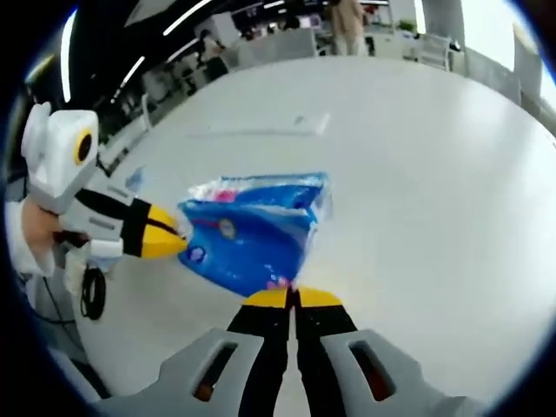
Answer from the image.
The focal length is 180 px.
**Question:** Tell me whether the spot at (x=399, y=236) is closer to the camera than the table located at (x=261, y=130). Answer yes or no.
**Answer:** yes

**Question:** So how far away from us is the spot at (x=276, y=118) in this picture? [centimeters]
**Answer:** approx. 27.6 centimeters

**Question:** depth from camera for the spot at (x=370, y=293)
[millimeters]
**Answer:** approx. 107 millimeters

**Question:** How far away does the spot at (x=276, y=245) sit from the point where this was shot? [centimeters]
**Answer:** approx. 13.5 centimeters

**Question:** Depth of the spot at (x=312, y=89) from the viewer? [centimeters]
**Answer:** approx. 32.8 centimeters

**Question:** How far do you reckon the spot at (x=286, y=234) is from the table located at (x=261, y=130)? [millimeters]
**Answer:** approx. 193 millimeters

